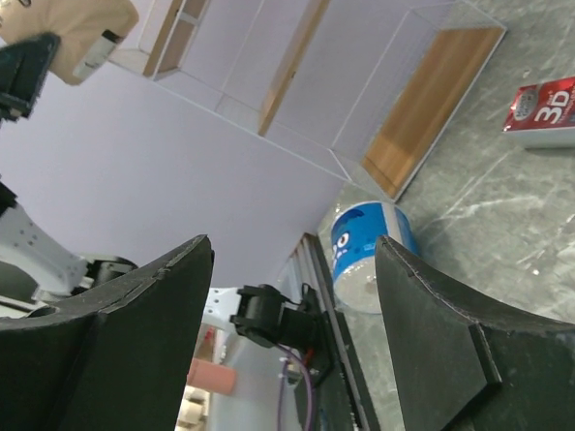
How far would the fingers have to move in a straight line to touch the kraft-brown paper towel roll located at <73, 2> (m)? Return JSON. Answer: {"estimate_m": 0.418}
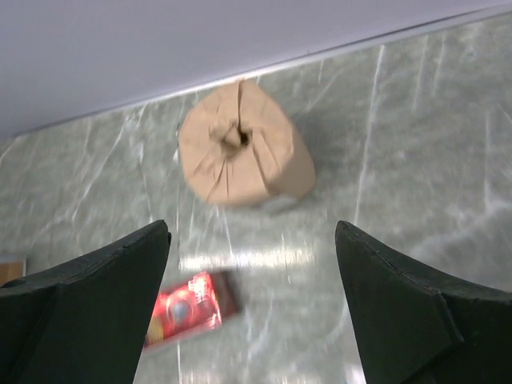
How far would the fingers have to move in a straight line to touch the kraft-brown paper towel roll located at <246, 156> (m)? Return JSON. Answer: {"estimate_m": 0.121}
